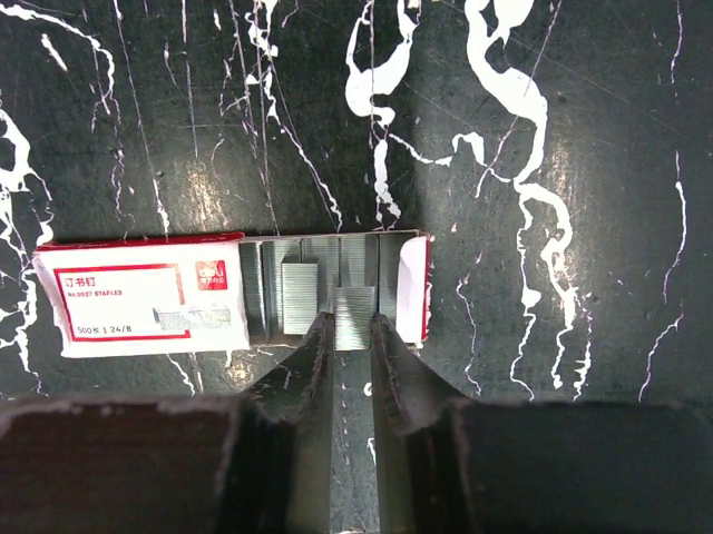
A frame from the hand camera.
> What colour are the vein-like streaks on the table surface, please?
They are white.
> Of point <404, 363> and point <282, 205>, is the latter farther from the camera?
Yes
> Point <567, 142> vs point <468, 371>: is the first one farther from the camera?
No
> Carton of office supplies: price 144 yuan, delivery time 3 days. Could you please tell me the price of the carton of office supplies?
144 yuan.
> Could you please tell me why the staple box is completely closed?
Actually, the staple box is open, with staples showing inside.
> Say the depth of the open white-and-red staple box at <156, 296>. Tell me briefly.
14.5 cm.
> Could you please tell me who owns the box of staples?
Sorry, the photo can't show that.
